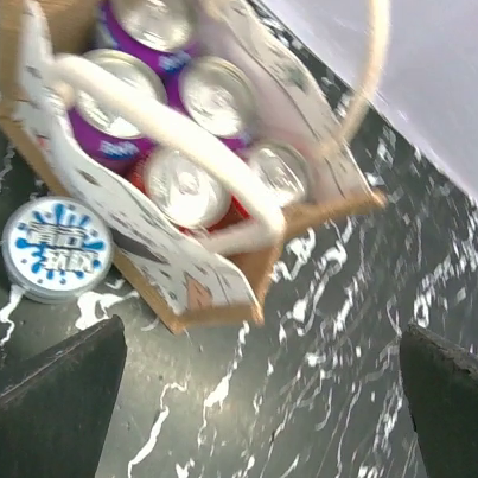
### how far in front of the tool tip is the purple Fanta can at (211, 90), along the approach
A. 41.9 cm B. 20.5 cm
B

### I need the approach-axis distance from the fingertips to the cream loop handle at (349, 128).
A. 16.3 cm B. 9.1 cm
A

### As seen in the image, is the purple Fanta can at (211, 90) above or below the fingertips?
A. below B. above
B

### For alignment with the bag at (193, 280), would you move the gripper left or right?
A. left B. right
A

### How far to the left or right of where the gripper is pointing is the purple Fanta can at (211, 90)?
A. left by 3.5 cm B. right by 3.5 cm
A

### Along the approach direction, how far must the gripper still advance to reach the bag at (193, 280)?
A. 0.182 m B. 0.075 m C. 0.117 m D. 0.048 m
C

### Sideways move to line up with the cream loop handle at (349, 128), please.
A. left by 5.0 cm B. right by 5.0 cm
B

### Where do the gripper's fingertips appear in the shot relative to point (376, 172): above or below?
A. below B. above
A

